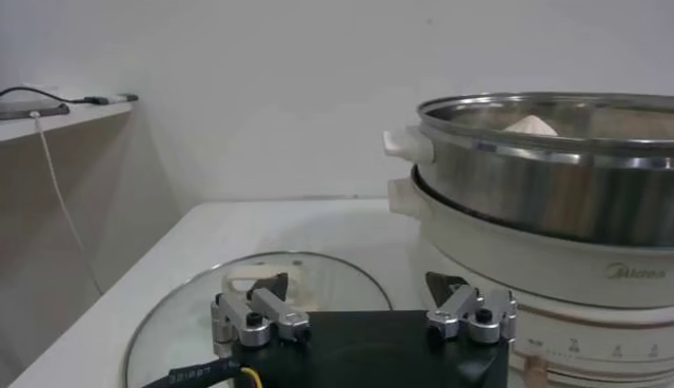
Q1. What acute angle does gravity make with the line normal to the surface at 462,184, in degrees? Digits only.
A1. 88

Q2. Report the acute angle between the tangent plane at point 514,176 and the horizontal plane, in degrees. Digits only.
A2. 86

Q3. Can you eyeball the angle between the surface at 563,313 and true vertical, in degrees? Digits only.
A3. 16

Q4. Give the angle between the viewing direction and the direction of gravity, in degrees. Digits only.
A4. 68

